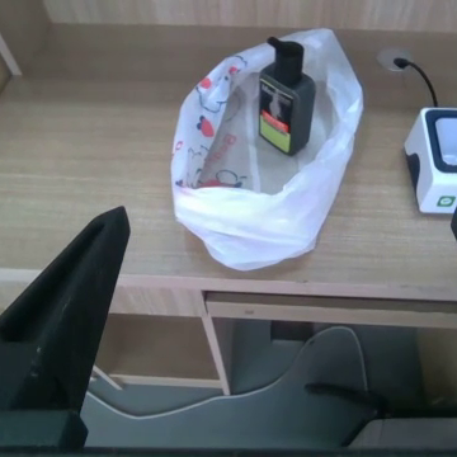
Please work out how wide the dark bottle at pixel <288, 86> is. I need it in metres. Looks like 0.062 metres.
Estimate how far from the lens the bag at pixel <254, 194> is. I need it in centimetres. I'd estimate 38.5 centimetres.
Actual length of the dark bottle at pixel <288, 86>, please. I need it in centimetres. 13.2 centimetres end to end.
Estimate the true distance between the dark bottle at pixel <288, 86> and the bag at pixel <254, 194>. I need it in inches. About 6.2 inches.
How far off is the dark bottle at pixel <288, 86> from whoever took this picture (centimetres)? I'd estimate 46.9 centimetres.
